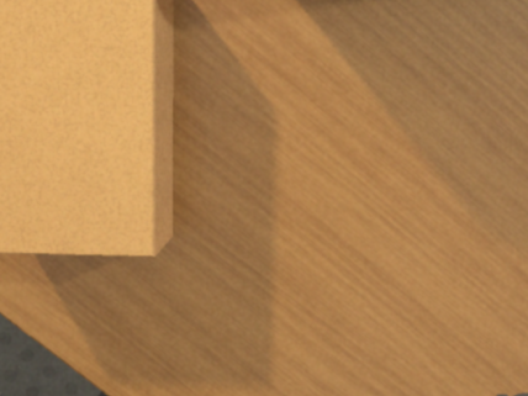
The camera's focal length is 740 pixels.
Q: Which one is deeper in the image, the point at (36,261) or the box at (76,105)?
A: point at (36,261)
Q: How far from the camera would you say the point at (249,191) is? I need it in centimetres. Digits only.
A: 38.5
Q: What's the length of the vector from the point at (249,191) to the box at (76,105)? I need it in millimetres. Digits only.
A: 97
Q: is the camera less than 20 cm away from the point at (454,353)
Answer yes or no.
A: No.
